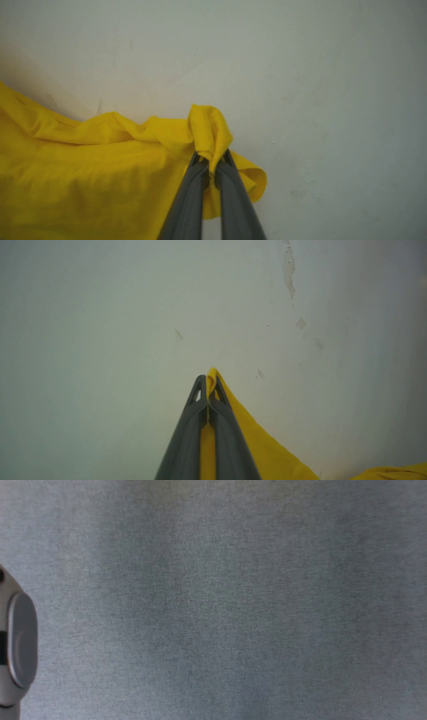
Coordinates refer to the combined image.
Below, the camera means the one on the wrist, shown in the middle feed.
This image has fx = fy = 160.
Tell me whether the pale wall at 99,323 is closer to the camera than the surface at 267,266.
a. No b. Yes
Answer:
b. Yes
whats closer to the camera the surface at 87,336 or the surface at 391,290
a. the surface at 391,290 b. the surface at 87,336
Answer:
b. the surface at 87,336
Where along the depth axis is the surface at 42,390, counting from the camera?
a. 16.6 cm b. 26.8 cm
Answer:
a. 16.6 cm
